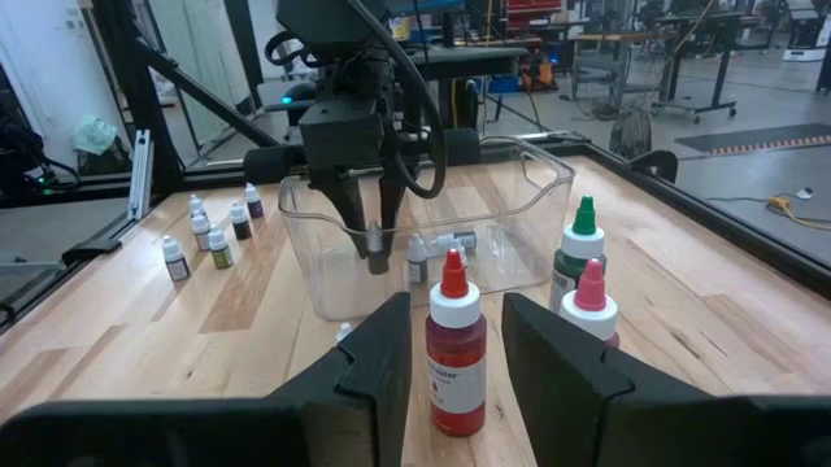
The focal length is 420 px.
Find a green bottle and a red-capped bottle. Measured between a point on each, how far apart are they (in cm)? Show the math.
Green bottle: at (584, 235), depth ≈ 28.2 cm
Red-capped bottle: at (457, 323), depth ≈ 22.0 cm
Offset across the image ≈ 10.2 cm
Depth offset = 28.2 - 22.0 = 6.2 cm
Straight-line distance = sqrt(offset across the image^2 + depth offset^2) = sqrt(10.2^2 + 6.2^2) = 11.9 cm
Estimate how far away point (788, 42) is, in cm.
341.6
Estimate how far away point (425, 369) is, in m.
0.314
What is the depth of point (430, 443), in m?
0.259
